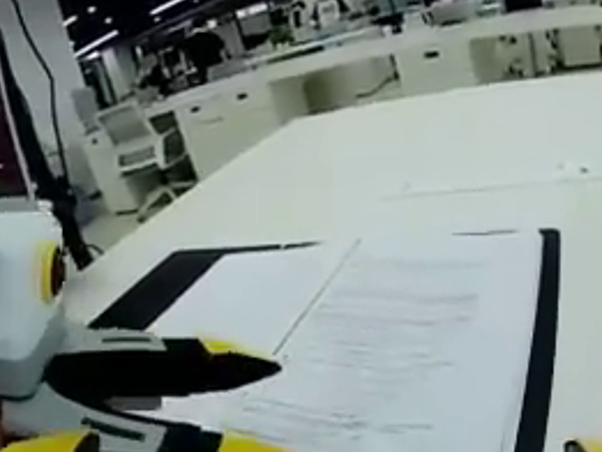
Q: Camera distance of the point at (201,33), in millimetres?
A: ~5181 millimetres
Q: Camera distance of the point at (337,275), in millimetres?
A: ~443 millimetres
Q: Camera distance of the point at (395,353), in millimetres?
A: ~318 millimetres
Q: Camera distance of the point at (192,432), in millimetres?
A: ~183 millimetres
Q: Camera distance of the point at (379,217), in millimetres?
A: ~556 millimetres
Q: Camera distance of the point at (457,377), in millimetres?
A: ~277 millimetres
